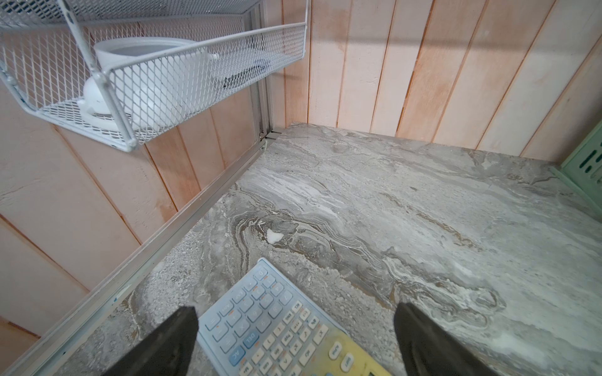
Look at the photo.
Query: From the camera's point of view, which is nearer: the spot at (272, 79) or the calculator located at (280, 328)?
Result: The calculator located at (280, 328)
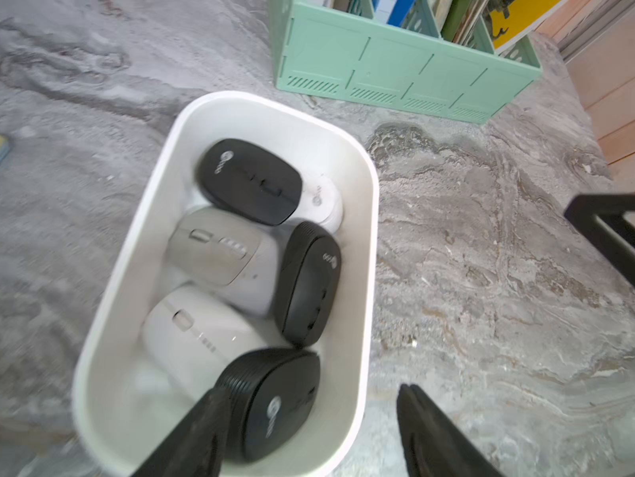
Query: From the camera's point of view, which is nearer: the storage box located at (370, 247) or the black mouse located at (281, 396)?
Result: The black mouse
